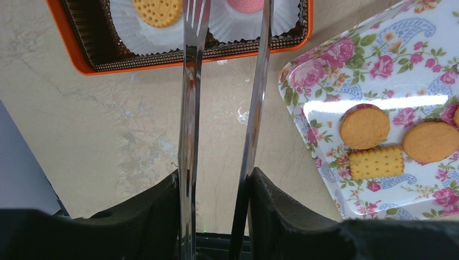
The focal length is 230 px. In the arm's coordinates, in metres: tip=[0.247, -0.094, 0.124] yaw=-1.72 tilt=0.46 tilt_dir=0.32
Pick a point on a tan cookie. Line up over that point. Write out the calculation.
Tan cookie: at (431, 140)
Spot straight below the gripper: (248, 113)
Offset right in the picture ≈ 0.170 m
Offset up in the picture ≈ -0.007 m
Picture right, in the arm's axes = (cos(yaw), sin(yaw)) = (cos(-1.72), sin(-1.72)) = (-0.149, -0.989)
Picture up, in the arm's axes = (-sin(yaw), cos(yaw)) = (0.989, -0.149)
Move = offset right × picture right + offset up × picture up = 0.170 × (-0.149, -0.989) + (-0.007) × (0.989, -0.149) = (-0.032, -0.167) m
New position = tip + move = (0.247, -0.094) + (-0.032, -0.167) = (0.215, -0.261) m
Length of the move = √((-0.032)² + (-0.167)²) = 0.170 m
Lined up before the move (within 0.02 m)? 0.170 ≥ 0.02, so no
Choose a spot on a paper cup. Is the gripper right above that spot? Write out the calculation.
Paper cup: at (147, 40)
Spot straight below the gripper: (248, 113)
Offset right in the picture ≈ -0.100 m
Offset up in the picture ≈ 0.072 m
Picture right, in the arm's axes = (cos(yaw), sin(yaw)) = (cos(-1.72), sin(-1.72)) = (-0.149, -0.989)
Picture up, in the arm's axes = (-sin(yaw), cos(yaw)) = (0.989, -0.149)
Move = offset right × picture right + offset up × picture up = -0.100 × (-0.149, -0.989) + 0.072 × (0.989, -0.149) = (0.086, 0.088) m
New position = tip + move = (0.247, -0.094) + (0.086, 0.088) = (0.333, -0.006) m
Length of the move = √(0.086² + 0.088²) = 0.123 m
Lined up (within 0.02 m)? 0.123 ≥ 0.02, so no
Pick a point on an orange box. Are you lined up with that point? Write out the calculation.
Orange box: at (82, 65)
Spot straight below the gripper: (248, 113)
Offset right in the picture ≈ -0.140 m
Offset up in the picture ≈ 0.053 m
Picture right, in the arm's axes = (cos(yaw), sin(yaw)) = (cos(-1.72), sin(-1.72)) = (-0.149, -0.989)
Picture up, in the arm's axes = (-sin(yaw), cos(yaw)) = (0.989, -0.149)
Move = offset right × picture right + offset up × picture up = -0.140 × (-0.149, -0.989) + 0.053 × (0.989, -0.149) = (0.073, 0.131) m
New position = tip + move = (0.247, -0.094) + (0.073, 0.131) = (0.320, 0.037) m
Length of the move = √(0.073² + 0.131²) = 0.150 m
Lined up (within 0.02 m)? 0.150 ≥ 0.02, so no
